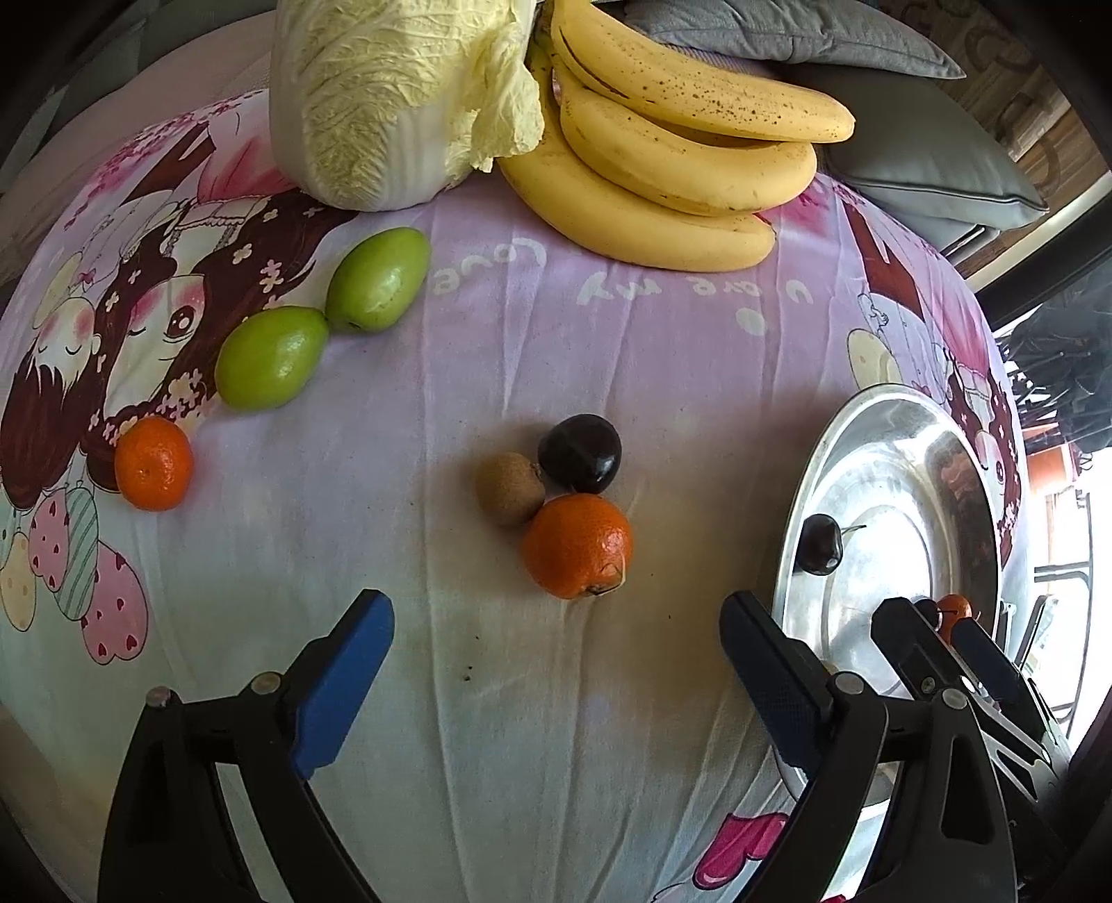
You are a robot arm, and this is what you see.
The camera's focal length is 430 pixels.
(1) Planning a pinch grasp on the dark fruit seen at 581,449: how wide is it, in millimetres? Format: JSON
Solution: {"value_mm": 30}
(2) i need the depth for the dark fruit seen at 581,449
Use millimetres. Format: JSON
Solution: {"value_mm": 152}
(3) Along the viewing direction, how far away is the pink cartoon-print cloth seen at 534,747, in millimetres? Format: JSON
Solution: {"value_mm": 141}
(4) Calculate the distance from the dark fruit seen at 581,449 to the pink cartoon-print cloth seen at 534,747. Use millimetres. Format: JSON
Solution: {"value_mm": 116}
